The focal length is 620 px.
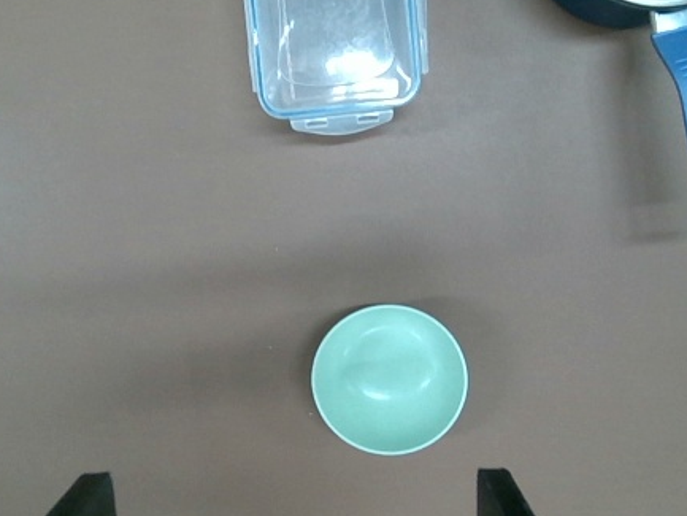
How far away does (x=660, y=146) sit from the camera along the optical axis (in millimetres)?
547

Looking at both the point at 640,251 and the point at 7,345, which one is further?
the point at 7,345

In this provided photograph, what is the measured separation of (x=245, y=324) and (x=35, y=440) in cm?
25.2

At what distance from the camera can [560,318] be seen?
57.2cm

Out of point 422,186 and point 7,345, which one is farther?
point 7,345

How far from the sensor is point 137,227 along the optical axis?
0.585 metres

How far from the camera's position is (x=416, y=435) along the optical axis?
554 millimetres

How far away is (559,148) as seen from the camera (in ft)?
1.814

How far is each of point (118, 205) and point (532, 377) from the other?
0.426m

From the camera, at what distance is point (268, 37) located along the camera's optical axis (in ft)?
1.638

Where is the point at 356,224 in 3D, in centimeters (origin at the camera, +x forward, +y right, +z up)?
(57.4, 1.2, 3.1)

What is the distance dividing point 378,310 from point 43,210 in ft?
1.103

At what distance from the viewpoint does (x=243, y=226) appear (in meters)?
0.579

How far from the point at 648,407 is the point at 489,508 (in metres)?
0.514

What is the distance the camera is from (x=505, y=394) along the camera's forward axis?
1.919ft

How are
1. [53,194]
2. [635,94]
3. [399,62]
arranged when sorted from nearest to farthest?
[399,62] < [635,94] < [53,194]

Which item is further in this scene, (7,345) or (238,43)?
(7,345)

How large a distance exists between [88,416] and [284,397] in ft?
0.661

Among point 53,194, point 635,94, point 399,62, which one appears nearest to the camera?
point 399,62

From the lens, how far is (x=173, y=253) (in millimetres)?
586

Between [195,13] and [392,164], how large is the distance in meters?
0.226

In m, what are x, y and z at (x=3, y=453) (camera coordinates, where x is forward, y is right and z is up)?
(0.623, -0.349, -0.201)

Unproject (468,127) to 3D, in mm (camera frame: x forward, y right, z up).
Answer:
(556, 113, 118)
